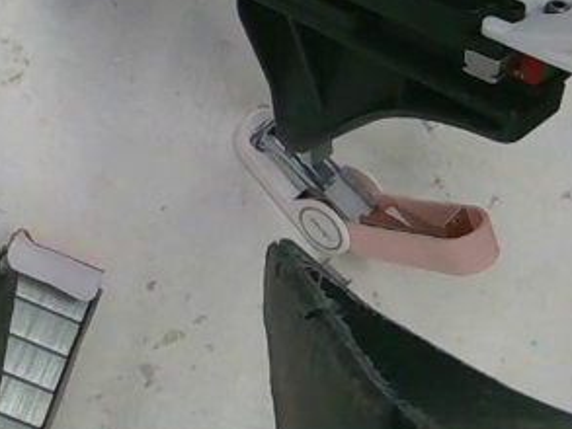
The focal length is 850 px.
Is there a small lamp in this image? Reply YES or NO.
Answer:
NO
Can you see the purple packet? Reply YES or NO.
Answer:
NO
